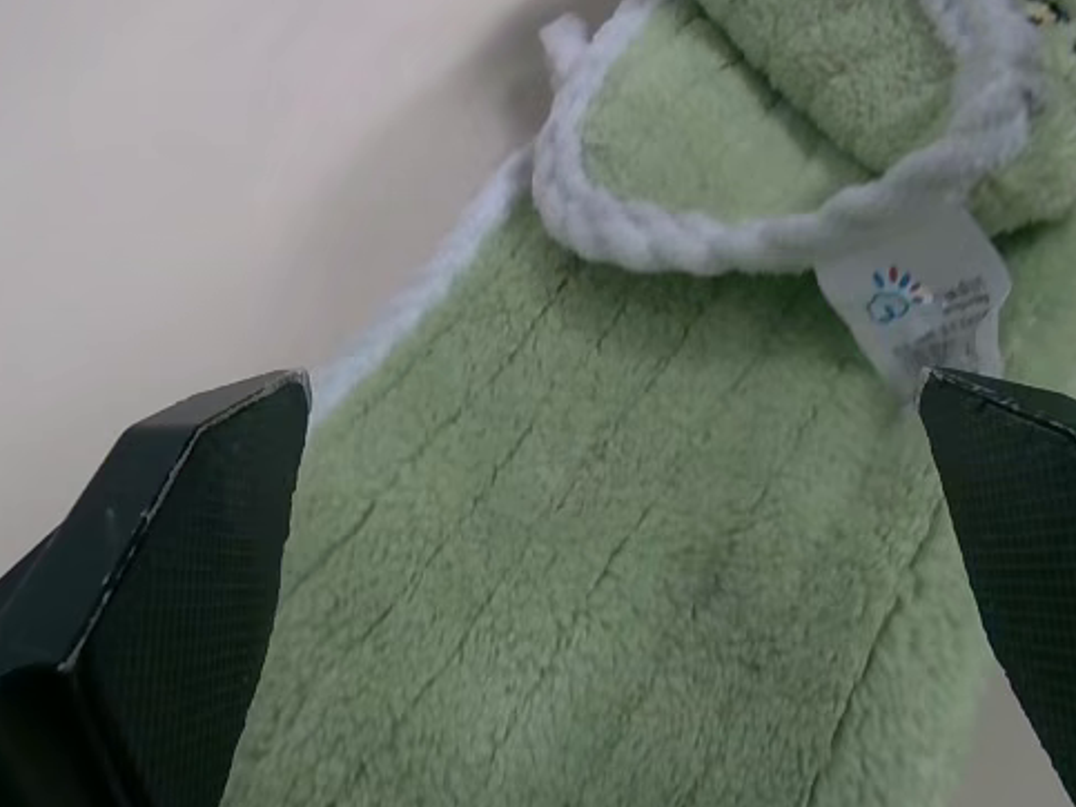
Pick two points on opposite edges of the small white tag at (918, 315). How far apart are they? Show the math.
Physical span ≈ 2.4 cm
Edges: (860, 345), (1005, 272)
Apparent span = √((1005 - 860)² + (345 - 272)²) = 162 px
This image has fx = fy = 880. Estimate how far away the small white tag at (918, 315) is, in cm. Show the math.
Distance from the camera = focal length × physical span / apparent span = 880 × 2.4 / 162 = 13.0 cm
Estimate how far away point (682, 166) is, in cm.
16.0
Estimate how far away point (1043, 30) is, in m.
0.15
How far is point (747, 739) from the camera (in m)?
0.11
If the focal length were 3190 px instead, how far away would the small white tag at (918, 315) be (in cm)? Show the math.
Distance from the camera = focal length × physical span / apparent span = 3190 × 2.4 / 162 = 47.3 cm
